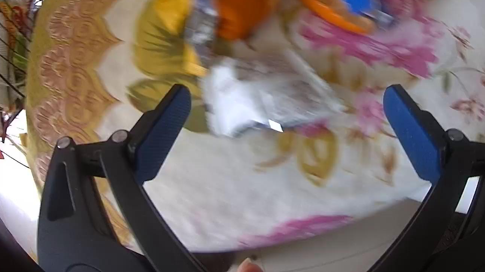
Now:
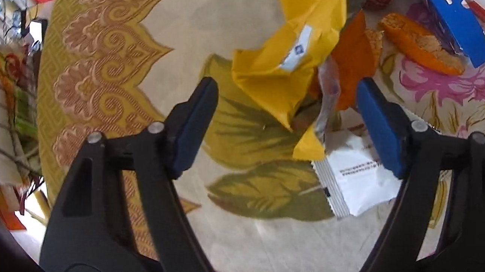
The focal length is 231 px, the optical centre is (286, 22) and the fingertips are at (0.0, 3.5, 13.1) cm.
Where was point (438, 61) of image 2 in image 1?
[342, 18]
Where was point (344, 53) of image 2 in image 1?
out of view
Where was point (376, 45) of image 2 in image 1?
out of view
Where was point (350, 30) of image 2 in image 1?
out of view
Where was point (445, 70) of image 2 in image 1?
[350, 28]
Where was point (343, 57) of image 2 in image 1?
out of view
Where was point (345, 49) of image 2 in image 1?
out of view
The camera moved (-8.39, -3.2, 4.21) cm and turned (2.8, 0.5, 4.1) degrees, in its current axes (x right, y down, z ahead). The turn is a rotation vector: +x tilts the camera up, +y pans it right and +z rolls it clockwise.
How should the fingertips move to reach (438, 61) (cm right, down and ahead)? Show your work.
Match in image 1: (342, 18)
Lens distortion: too large to triangulate
Depth ≈ 16.4 cm
Right of the camera ≈ 13.0 cm
Down from the camera ≈ 3.4 cm
From the fingertips = (right, down, depth) - fingertips = (13.0, 3.4, 16.4) - (0.0, 3.5, 13.1) = (13.0, -0.1, 3.3) cm
Between the fingers? no
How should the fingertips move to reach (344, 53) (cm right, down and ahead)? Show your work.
Match in image 1: out of view, so can't triangulate
Depth ≈ 13.7 cm
Right of the camera = (x - centre x) × depth / focal length = (344 - 286) × 13.7 / 231 = 3.4 cm
Down from the camera = (y - centre y) × depth / focal length = (53 - 22) × 13.7 / 231 = 1.8 cm
From the fingertips = (right, down, depth) - fingertips = (3.4, 1.8, 13.7) - (0.0, 3.5, 13.1) = (3.4, -1.7, 0.6) cm
Between the fingers? maybe
